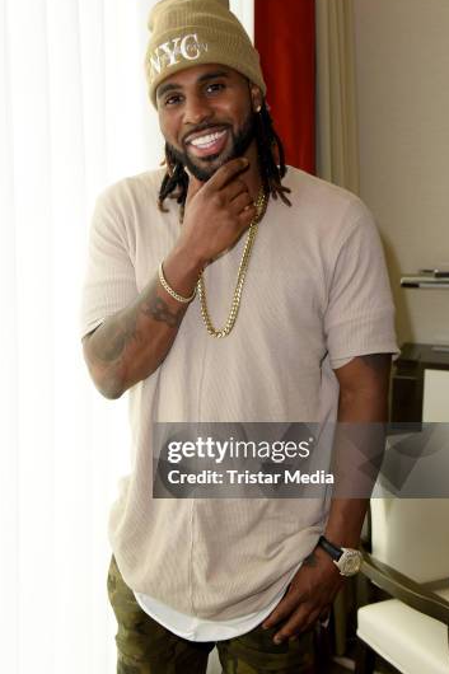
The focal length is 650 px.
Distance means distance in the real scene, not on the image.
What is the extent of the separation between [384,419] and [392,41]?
2.11 m

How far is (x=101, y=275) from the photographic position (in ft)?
3.67

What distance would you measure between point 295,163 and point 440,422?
3.43ft

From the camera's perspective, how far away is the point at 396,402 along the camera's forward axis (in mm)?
2409

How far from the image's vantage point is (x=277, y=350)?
108cm

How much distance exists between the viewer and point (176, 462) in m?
1.10

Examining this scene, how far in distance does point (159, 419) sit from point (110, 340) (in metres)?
0.17

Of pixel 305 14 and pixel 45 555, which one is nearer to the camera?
pixel 45 555

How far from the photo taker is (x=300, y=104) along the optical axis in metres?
2.24

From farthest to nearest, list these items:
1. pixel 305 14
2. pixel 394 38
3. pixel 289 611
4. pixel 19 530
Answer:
pixel 394 38 > pixel 305 14 > pixel 19 530 > pixel 289 611

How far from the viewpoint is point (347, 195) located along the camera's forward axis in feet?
3.74

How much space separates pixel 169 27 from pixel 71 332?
74cm

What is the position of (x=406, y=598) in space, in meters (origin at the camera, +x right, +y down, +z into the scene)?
(0.47, 0.67, 1.69)

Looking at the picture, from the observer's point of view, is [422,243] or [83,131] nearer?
[83,131]

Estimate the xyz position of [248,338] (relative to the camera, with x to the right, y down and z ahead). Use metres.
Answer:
(0.04, 0.00, 1.08)

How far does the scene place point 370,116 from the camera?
110 inches

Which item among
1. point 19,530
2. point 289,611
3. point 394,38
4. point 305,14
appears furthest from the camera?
point 394,38

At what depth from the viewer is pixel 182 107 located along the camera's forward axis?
1.12 meters

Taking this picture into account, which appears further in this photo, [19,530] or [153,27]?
[19,530]

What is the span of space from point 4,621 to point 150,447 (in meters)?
0.66

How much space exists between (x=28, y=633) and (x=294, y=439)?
2.84 ft

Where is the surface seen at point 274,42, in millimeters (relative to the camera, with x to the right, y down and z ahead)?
(165, -983, 2158)

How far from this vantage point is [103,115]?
1598 millimetres
